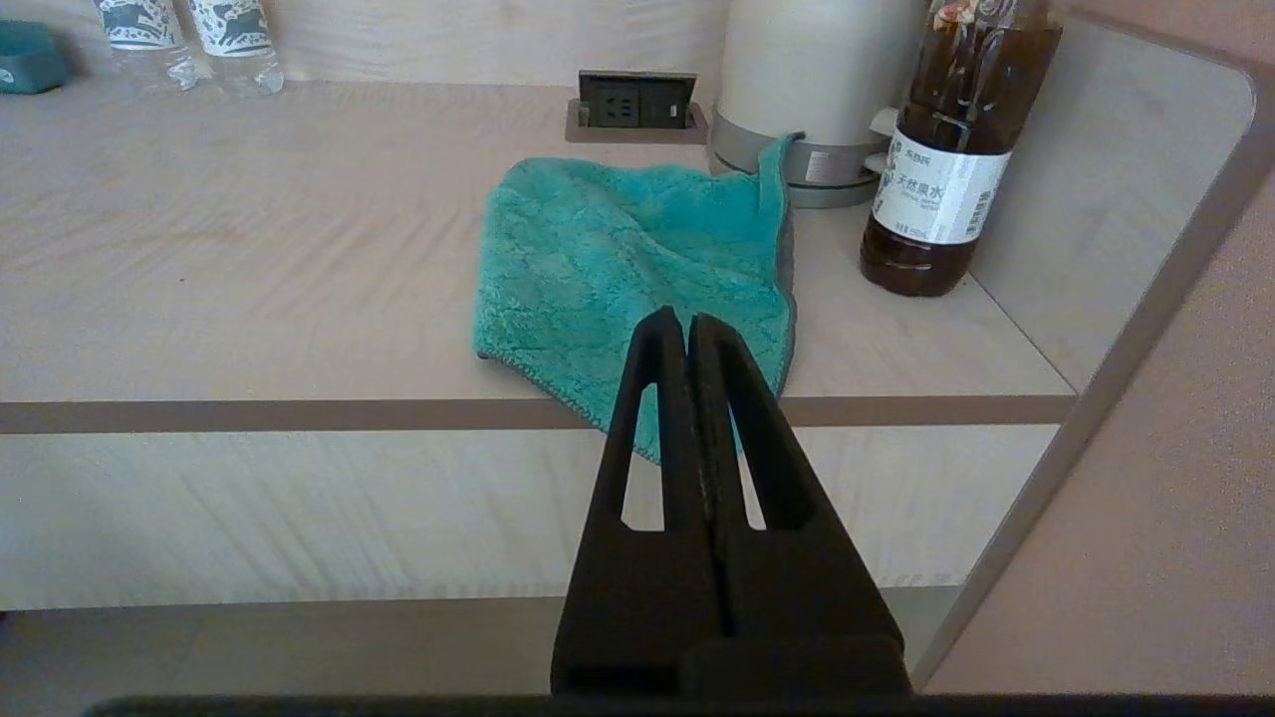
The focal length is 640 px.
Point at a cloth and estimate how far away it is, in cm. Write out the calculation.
Position in the image: (618, 242)
Opposite edges: (475, 301), (791, 276)
Size in pixels = sqrt((791 - 475)^2 + (301 - 276)^2) = 317 px
Physical size: about 18.9 cm
Distance = focal length * physical size / size in pixels = 640 * 18.9 / 317 = 38.2 cm
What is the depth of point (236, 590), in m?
0.41
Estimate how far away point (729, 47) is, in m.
0.50
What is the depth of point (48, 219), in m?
0.46
